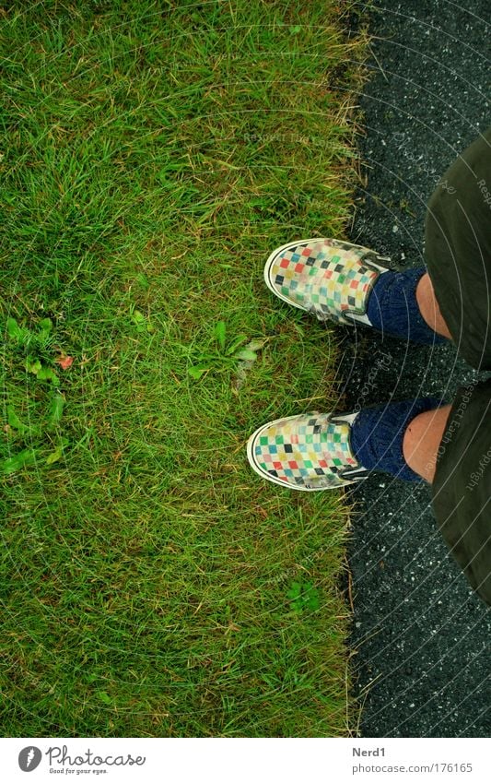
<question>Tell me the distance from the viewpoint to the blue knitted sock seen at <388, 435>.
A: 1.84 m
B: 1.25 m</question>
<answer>B</answer>
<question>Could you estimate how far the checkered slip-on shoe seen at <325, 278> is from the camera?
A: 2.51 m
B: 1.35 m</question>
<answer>B</answer>
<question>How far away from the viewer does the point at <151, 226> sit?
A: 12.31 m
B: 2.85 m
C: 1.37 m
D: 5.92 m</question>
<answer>C</answer>
